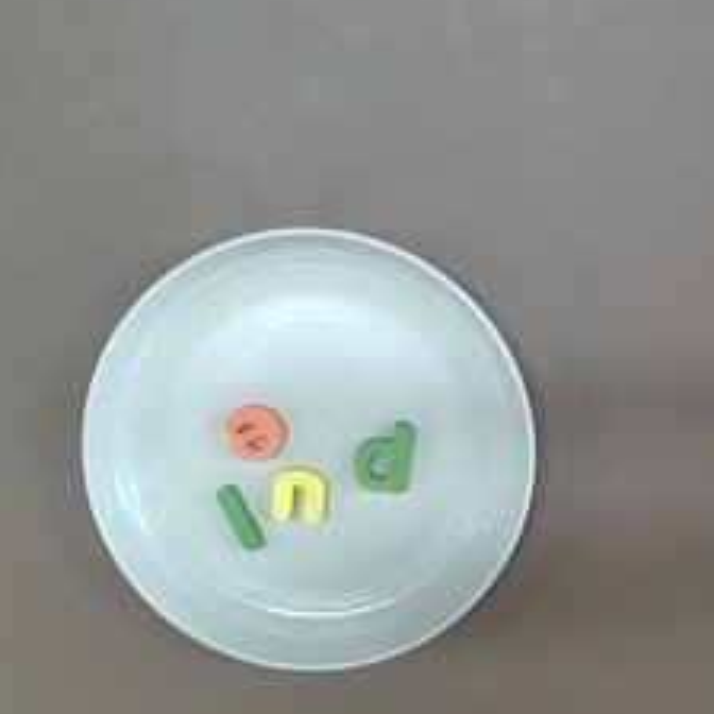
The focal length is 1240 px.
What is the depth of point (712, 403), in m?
0.56
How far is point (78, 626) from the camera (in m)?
0.58
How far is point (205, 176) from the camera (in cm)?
54.6
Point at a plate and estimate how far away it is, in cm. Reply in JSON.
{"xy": [310, 412], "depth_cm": 55.7}
